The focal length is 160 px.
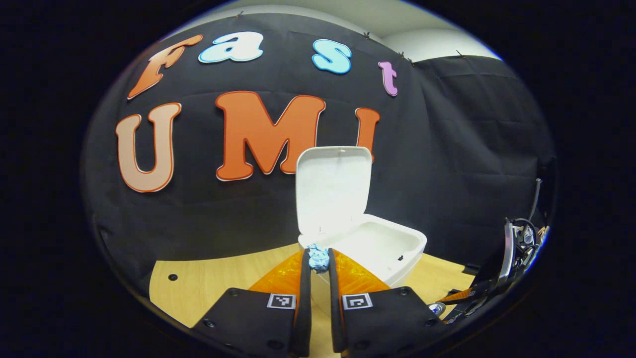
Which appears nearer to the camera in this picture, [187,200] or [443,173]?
[187,200]

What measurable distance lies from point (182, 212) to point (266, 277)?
0.294 m

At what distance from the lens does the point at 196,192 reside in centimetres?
25.0

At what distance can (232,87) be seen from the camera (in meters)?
0.234

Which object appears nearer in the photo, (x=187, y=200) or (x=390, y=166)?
(x=187, y=200)

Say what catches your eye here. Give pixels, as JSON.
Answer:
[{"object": "paper", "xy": [318, 257]}]

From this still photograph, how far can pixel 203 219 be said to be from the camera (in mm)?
264

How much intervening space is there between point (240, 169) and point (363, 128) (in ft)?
1.159

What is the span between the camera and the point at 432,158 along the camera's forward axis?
18.86 inches

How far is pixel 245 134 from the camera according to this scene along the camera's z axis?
10.82 inches

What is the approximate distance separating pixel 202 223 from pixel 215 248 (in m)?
0.078

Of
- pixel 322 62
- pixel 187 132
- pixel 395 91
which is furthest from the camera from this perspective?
pixel 395 91

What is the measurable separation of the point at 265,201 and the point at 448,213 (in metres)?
0.676

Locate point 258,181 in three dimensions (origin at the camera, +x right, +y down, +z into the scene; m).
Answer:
(-0.123, -0.002, 0.314)

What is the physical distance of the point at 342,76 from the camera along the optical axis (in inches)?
14.00

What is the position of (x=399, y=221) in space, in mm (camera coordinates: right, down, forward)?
(338, 181, 581)

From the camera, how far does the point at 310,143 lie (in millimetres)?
350

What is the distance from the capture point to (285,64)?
27.3 centimetres
